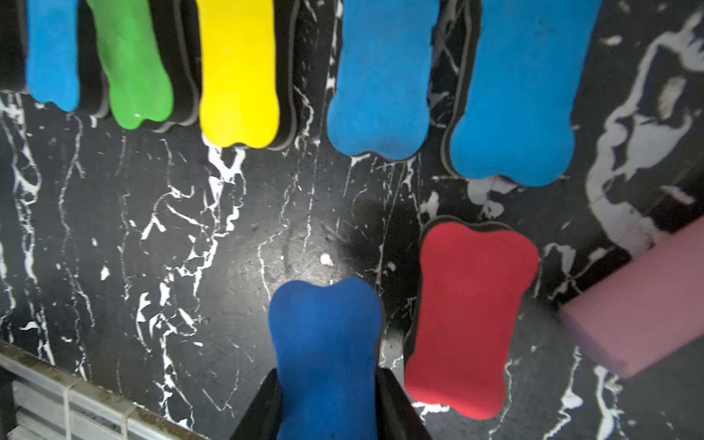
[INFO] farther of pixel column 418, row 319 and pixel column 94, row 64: pixel column 94, row 64
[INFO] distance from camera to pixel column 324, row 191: 13.1 centimetres
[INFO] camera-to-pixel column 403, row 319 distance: 13.2 centimetres
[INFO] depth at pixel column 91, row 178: 16.0 centimetres
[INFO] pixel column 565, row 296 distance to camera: 11.8 centimetres
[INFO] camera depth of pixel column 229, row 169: 14.0 centimetres
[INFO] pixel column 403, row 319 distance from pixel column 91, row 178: 20.0 centimetres
